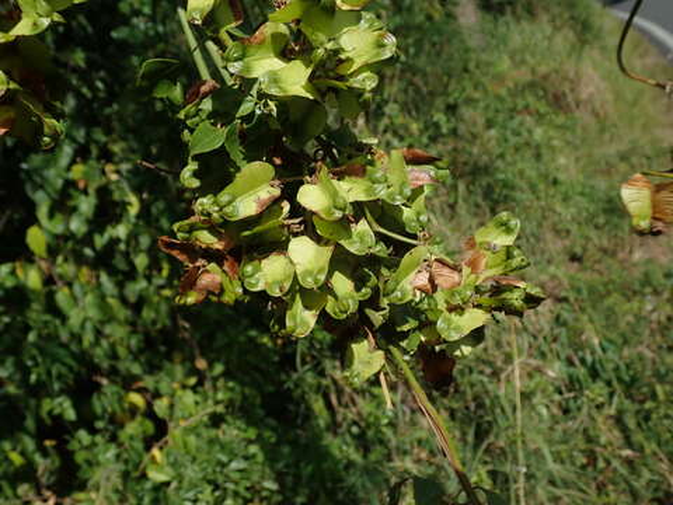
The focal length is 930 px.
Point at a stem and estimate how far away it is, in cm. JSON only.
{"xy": [194, 46], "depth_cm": 43.8}
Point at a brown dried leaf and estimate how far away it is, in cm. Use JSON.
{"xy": [418, 156], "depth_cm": 43.1}
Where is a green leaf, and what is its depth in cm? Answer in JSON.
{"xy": [248, 192], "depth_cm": 38.9}
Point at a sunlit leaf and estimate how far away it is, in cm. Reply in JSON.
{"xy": [310, 261], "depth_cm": 38.4}
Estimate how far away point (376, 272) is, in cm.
41.3
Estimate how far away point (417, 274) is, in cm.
40.6
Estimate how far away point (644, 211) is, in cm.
39.2
